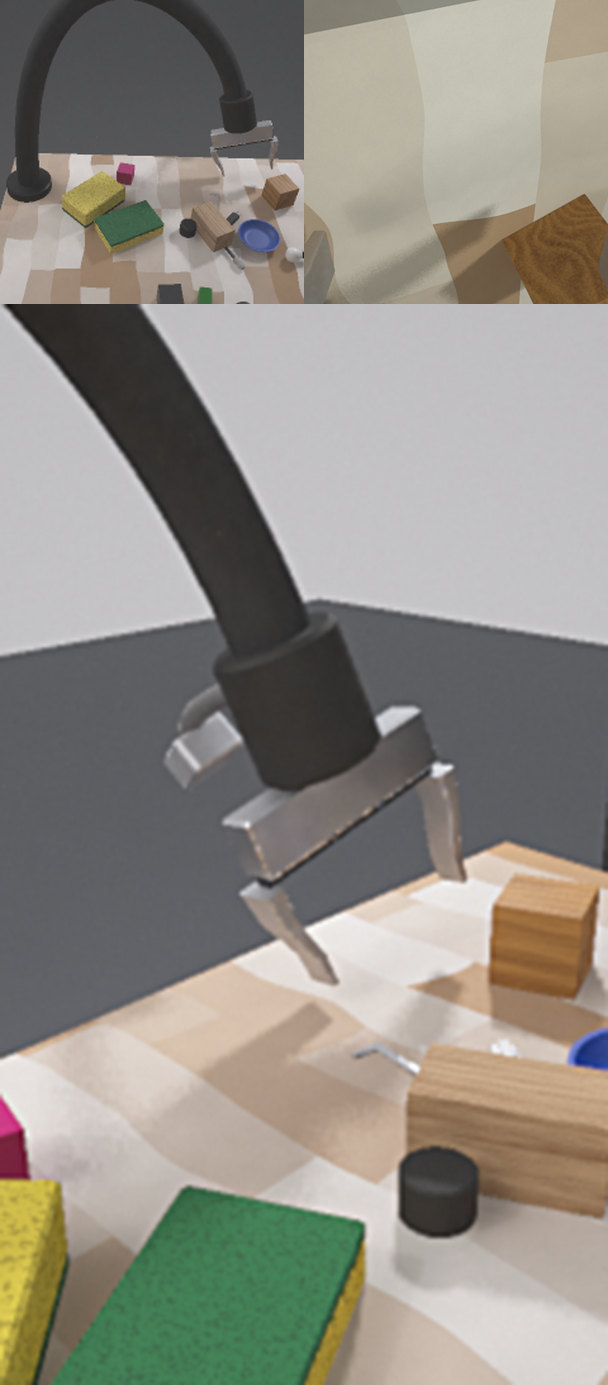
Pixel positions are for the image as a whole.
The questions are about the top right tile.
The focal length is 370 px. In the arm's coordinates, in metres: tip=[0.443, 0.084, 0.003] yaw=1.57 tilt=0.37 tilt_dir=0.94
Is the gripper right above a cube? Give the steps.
Cube: pixel (562, 255)
Going straight down, the gripper lands at: (445, 195)
Gap right in the picture ≈ 0.050 m
Gap up in the picture ≈ -0.036 m
Picture right, in the arm's axes = (cos(yaw), sin(yaw)) = (cos(1.57), sin(1.57)) = (0.001, 1.000)
Picture up, in the arm's axes = (-sin(yaw), cos(yaw)) = (-1.000, 0.001)
Move = gap right × picture right + gap up × picture up = 0.050 × (0.001, 1.000) + (-0.036) × (-1.000, 0.001) = (0.036, 0.050) m
New position = tip + move = (0.443, 0.084) + (0.036, 0.050) = (0.479, 0.134) m
Length of the move = √(0.036² + 0.050²) = 0.062 m
Lined up (within 0.02 m)? 0.062 ≥ 0.02, so no
